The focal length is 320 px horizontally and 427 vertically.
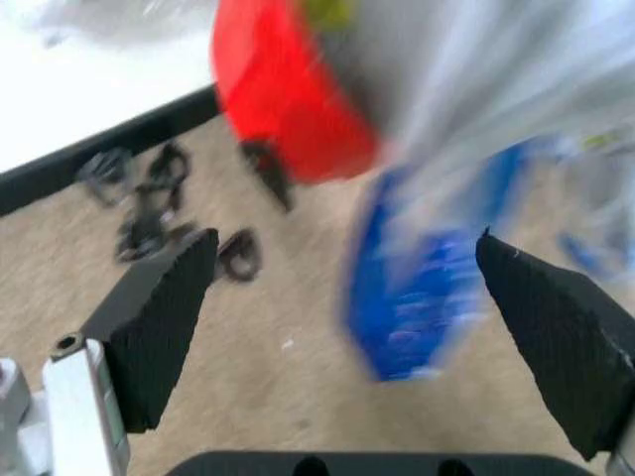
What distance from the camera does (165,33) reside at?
36.8 centimetres

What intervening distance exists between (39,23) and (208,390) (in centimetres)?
34.6

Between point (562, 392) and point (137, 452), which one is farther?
point (137, 452)

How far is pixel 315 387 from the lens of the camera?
45.9 cm

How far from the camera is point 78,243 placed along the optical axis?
453 millimetres

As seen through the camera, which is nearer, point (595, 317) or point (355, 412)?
point (595, 317)

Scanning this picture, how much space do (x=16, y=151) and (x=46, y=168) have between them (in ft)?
0.12

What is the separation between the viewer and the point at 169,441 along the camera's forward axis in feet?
1.28

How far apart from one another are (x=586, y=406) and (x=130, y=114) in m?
0.55

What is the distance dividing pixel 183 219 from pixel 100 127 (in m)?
0.15

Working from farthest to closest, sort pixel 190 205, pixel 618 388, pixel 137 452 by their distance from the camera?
pixel 190 205 → pixel 137 452 → pixel 618 388

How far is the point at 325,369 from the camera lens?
472 millimetres

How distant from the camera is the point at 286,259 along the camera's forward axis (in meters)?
0.52

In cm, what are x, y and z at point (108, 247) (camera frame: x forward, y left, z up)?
(46.2, 30.1, -1.1)

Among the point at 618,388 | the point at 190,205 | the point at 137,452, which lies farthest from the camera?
the point at 190,205

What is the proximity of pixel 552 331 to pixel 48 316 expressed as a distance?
527 millimetres

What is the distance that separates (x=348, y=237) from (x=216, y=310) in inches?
9.33

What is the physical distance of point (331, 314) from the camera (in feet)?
1.65

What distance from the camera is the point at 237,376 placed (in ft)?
1.44

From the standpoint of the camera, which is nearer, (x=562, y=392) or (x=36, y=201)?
(x=562, y=392)

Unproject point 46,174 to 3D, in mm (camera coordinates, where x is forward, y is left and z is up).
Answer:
(444, 377, 66)

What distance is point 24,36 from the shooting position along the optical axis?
11.73 inches

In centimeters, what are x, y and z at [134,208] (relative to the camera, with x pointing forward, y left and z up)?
(48.6, 27.6, 3.3)
